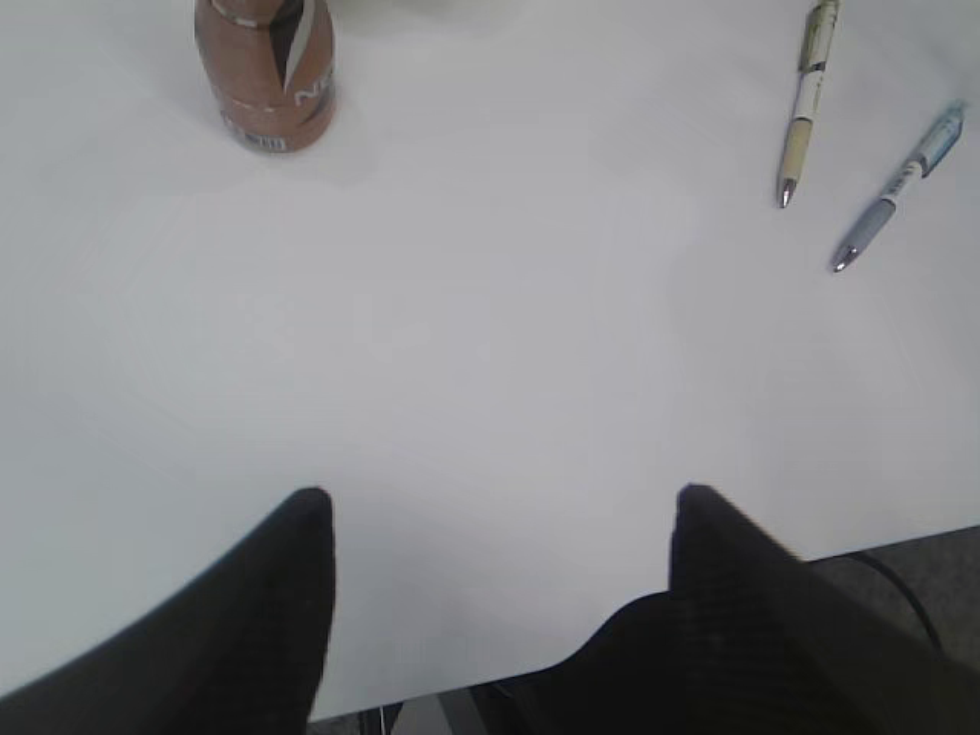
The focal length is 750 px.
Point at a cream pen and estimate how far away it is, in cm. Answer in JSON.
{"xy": [807, 95], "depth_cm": 45.3}
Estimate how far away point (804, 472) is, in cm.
41.8
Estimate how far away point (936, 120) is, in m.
0.476
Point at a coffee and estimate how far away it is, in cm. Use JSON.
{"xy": [268, 75], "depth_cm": 30.9}
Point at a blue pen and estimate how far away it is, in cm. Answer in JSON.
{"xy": [901, 189], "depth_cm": 45.9}
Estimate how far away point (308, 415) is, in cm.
36.5
